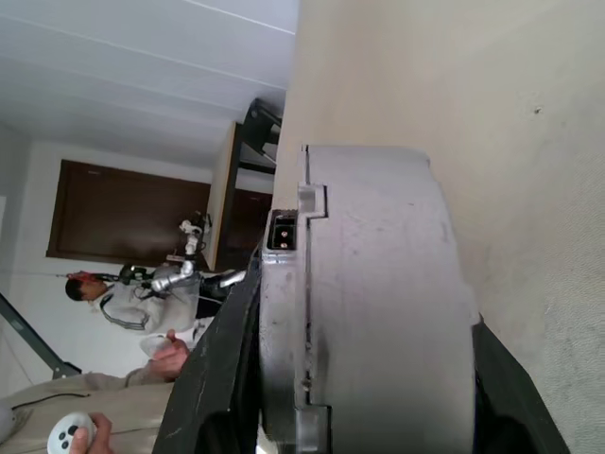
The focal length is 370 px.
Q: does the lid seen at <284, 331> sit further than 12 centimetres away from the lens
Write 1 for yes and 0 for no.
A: 0
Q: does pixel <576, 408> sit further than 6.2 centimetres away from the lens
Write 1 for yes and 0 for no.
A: 1
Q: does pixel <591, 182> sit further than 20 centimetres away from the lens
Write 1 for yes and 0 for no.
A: 0
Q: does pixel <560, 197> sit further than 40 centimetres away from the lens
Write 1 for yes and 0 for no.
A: 0
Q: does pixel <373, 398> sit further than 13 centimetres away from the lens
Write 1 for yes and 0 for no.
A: 0
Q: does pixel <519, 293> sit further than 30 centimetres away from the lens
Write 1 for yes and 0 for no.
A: 0
